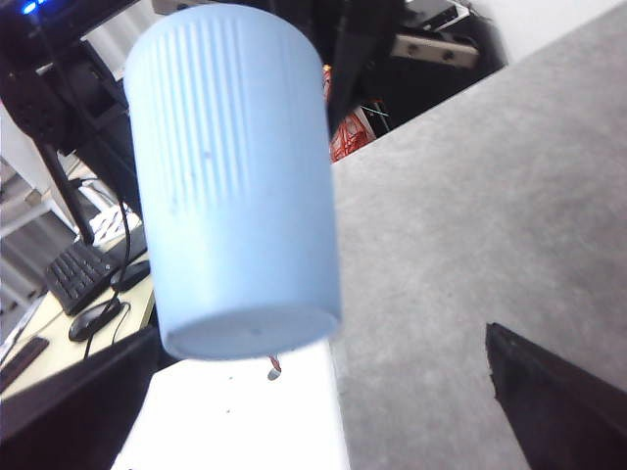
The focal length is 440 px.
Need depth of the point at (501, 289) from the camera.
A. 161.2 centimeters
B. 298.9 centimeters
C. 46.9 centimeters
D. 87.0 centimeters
C
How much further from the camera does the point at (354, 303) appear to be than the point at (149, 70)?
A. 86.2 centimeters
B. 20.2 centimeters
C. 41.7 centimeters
C
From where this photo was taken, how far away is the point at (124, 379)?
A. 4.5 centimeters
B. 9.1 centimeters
B
